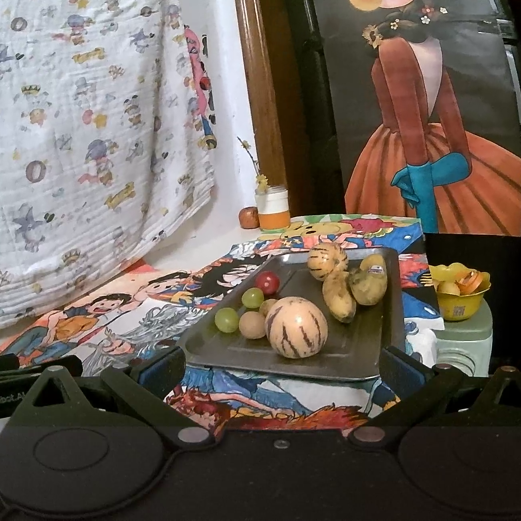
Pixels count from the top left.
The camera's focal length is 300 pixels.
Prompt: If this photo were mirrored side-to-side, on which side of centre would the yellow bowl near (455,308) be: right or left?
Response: left

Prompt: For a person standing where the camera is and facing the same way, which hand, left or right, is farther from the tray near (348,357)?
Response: left

